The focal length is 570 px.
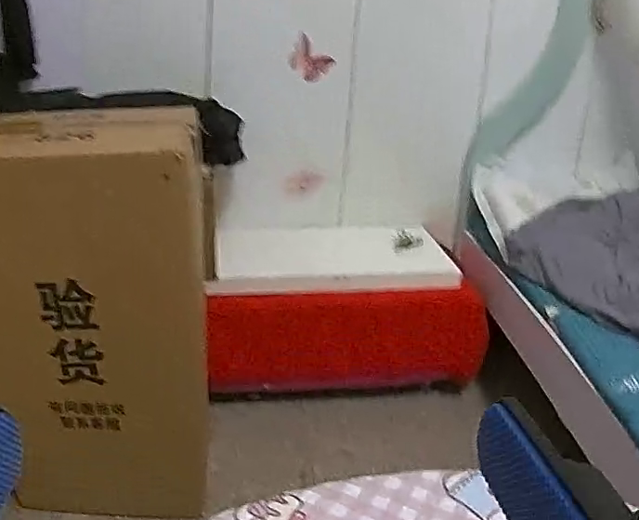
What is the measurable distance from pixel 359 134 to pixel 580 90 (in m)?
0.731

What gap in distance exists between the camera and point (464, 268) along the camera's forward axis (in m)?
1.702

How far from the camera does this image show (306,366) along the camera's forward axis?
1.467 meters

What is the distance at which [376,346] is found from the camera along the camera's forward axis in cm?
148.0

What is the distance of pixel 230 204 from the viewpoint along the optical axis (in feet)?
5.325

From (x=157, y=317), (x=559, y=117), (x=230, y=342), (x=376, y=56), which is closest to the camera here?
(x=157, y=317)

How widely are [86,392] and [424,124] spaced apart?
3.781 ft

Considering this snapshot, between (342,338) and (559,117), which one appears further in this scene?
(559,117)

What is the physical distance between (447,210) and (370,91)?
1.451ft

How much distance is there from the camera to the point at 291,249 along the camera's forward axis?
5.076 feet

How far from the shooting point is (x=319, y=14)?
1432 mm

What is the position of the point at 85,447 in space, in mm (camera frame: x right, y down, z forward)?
(-462, 384, 1047)

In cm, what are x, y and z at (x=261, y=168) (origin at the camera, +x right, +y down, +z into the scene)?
(-16.1, -25.6, 159.4)

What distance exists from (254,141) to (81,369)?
832mm

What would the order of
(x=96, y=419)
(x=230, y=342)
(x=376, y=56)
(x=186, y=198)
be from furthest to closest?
(x=376, y=56), (x=230, y=342), (x=96, y=419), (x=186, y=198)

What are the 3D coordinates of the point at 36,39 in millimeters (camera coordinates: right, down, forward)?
(-698, -557, 1239)

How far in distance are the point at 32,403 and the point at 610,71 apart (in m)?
1.838

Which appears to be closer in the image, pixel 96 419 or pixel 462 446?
pixel 96 419

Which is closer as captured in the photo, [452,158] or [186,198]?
[186,198]

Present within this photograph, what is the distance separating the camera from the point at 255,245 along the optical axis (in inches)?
61.38

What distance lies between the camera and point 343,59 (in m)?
1.495

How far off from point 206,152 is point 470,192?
80.0 centimetres

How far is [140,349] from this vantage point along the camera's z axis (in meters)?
0.975
